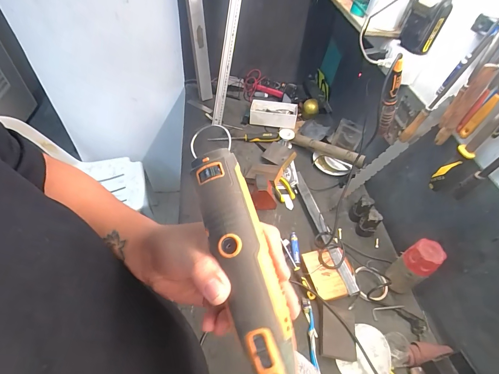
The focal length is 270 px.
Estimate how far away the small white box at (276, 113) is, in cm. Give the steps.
Edge pixels: (249, 111), (297, 117)
True size parallel to the image plane ≈ 18.5 cm
Size in pixels = √((297 − 249)² + (117 − 111)²) = 48 px
Distance from the camera = focal length × true size ÷ size in pixels = 270 × 18.5 ÷ 48 = 104.1 cm
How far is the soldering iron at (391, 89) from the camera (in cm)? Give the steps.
Edge pixels: (397, 54), (382, 135)
True size parallel to the image plane ≈ 19.2 cm
Size in pixels = √((397 − 382)² + (135 − 54)²) = 82 px
Distance from the camera = focal length × true size ÷ size in pixels = 270 × 19.2 ÷ 82 = 63.2 cm
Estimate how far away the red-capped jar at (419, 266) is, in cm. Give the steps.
Edge pixels: (389, 286), (441, 246)
True size parallel to the image plane ≈ 15.3 cm
Size in pixels = √((441 − 389)² + (286 − 246)²) = 66 px
Distance from the camera = focal length × true size ÷ size in pixels = 270 × 15.3 ÷ 66 = 62.6 cm
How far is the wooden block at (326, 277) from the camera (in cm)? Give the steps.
Edge pixels: (316, 250), (334, 298)
True size parallel to the image plane ≈ 12.8 cm
Size in pixels = √((334 − 316)² + (298 − 250)²) = 51 px
Distance from the camera = focal length × true size ÷ size in pixels = 270 × 12.8 ÷ 51 = 67.8 cm
